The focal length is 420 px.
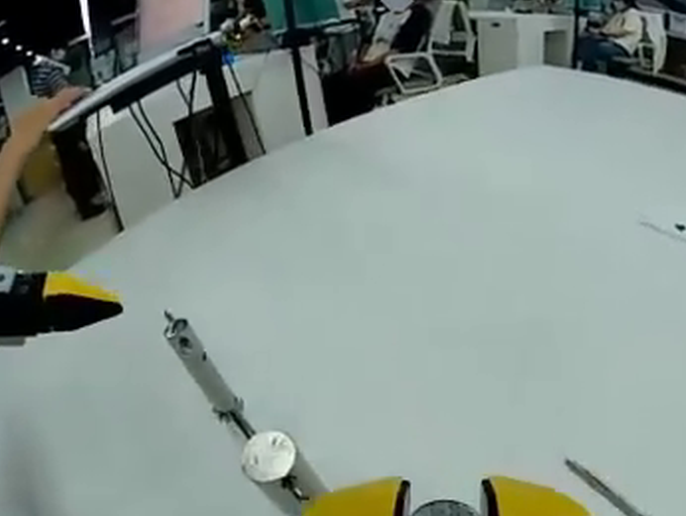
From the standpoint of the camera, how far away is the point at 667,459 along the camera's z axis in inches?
5.22

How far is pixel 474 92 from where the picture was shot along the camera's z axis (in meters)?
0.677

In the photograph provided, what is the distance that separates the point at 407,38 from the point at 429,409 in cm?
250.5

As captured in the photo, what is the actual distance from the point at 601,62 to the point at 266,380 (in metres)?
4.141

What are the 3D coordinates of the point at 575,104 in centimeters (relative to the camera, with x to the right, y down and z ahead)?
(36.1, -25.9, 57.1)

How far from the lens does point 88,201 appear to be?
302.5 centimetres

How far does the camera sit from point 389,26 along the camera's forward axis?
7.538 ft

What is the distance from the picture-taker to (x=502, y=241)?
0.977 ft

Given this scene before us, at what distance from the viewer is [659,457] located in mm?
135

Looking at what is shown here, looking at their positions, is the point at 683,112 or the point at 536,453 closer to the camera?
the point at 536,453

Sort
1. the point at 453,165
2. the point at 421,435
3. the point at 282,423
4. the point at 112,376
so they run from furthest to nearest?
the point at 453,165, the point at 112,376, the point at 282,423, the point at 421,435

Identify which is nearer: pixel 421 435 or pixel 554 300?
pixel 421 435

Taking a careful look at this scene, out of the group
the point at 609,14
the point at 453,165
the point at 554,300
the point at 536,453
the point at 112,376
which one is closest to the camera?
the point at 536,453

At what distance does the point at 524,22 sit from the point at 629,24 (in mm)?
1309

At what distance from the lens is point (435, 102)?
645mm

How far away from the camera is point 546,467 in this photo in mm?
153

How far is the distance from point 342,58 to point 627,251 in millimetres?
2351

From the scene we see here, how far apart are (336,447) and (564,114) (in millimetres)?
563

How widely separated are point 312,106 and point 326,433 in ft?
6.729

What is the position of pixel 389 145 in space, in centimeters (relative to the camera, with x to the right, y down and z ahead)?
(5.4, -13.7, 50.1)

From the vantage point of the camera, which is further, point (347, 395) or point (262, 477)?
point (347, 395)

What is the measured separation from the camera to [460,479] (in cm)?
16.0

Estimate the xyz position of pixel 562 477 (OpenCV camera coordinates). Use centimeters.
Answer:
(9.2, 9.5, 14.6)
